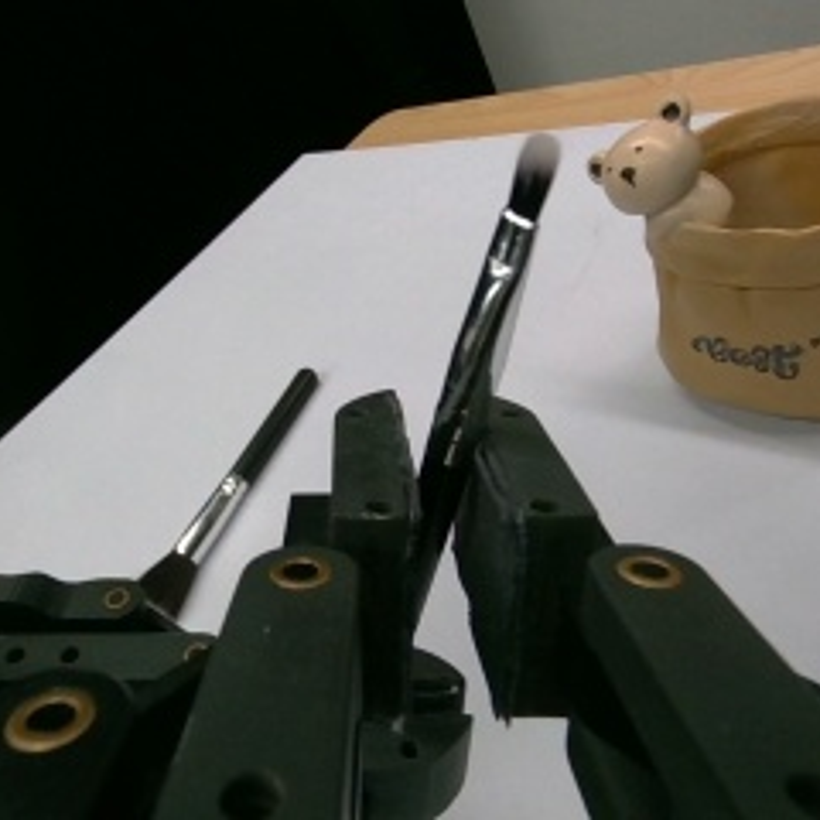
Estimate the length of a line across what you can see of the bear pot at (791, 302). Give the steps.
Physical size ≈ 9.8 cm
Endpoints: (767, 107), (806, 419)
Size in pixels = sqrt((806 - 767)^2 + (419 - 107)^2) = 314 px
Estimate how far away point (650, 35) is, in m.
1.415
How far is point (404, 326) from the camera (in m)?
0.389
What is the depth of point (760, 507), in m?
0.224
